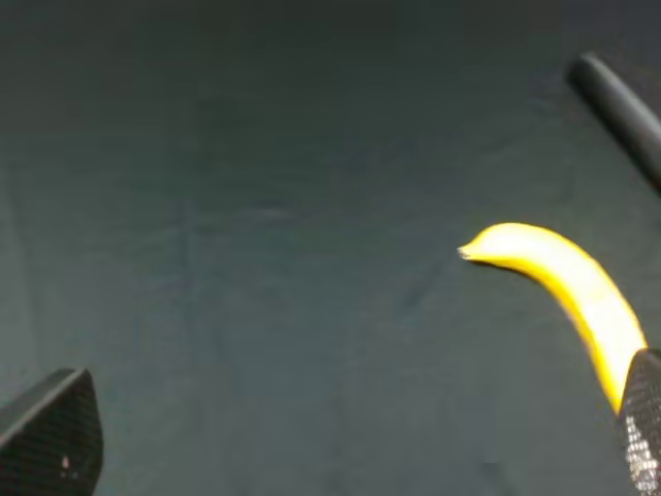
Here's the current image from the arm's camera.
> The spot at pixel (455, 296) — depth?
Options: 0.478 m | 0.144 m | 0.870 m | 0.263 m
0.478 m
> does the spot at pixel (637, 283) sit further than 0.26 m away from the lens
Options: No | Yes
Yes
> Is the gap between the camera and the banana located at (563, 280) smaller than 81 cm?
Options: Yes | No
Yes
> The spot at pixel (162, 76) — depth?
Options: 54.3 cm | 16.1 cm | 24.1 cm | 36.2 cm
54.3 cm
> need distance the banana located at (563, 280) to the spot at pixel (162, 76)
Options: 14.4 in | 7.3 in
14.4 in
